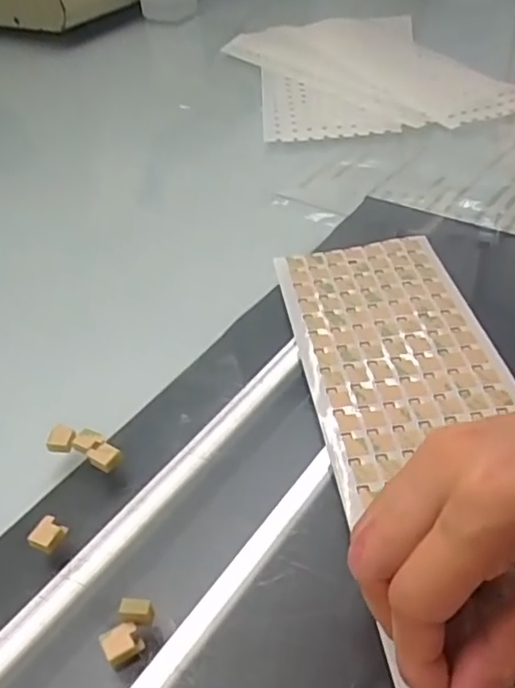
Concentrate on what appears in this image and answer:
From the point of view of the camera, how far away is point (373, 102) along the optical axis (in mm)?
540

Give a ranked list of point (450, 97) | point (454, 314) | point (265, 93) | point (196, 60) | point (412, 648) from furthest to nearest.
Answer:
1. point (196, 60)
2. point (265, 93)
3. point (450, 97)
4. point (454, 314)
5. point (412, 648)

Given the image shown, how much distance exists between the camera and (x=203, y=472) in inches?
40.93

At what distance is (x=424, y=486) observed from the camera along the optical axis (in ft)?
0.618

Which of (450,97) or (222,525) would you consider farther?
(222,525)

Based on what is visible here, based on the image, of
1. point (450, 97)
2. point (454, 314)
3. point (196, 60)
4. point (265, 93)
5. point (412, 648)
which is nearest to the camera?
point (412, 648)

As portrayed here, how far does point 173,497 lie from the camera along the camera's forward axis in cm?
103.2

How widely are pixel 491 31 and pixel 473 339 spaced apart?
769mm

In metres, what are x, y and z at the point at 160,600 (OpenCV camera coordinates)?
(-0.158, 0.416, 1.004)

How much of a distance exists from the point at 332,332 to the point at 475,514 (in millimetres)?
179

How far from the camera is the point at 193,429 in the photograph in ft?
3.380

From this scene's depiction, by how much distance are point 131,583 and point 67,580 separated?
0.101 metres

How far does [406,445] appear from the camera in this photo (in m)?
0.276

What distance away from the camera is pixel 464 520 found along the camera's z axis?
16.8 cm

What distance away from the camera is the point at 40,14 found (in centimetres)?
72.0

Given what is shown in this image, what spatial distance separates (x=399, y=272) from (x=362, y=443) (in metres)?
0.130

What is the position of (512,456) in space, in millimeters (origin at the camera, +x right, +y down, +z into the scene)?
(71, 31, 175)

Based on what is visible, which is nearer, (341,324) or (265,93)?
(341,324)

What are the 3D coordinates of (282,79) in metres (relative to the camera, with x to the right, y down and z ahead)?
(0.023, -0.243, 0.598)

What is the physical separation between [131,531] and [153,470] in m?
0.104

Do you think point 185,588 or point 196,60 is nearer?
point 196,60

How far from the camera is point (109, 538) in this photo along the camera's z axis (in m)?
0.997

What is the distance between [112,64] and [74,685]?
2.884 ft
